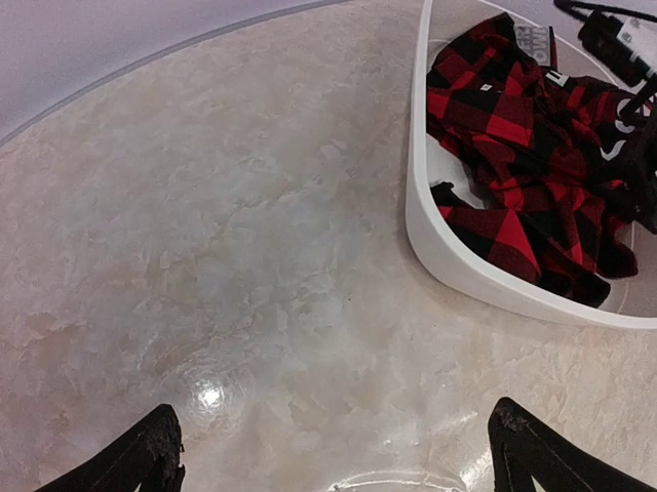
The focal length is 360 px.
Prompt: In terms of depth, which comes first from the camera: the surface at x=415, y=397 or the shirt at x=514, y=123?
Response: The surface at x=415, y=397.

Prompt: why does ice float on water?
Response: Ice is less dense than liquid water because its molecules spread out as it freezes.

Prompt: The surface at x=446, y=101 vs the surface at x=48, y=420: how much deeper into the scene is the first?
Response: 11.2 cm.

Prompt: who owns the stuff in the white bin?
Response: can't tell from a photo

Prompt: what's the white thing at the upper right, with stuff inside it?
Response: a white bin or tub

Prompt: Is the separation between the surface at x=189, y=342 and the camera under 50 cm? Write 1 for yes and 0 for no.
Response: 1

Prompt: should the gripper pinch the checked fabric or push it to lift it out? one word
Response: Pinch

